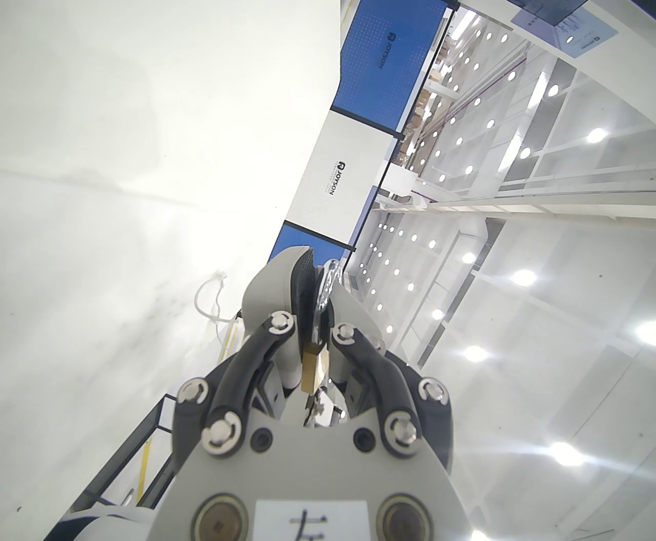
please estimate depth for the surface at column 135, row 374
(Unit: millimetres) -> approx. 225 mm
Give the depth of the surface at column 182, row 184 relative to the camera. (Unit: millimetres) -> approx. 175 mm
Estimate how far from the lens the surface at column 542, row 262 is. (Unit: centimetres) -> approx. 628.4 cm
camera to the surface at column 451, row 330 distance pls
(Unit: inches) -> approx. 343.1 in
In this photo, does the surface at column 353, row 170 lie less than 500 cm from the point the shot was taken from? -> yes
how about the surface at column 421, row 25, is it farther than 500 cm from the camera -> no
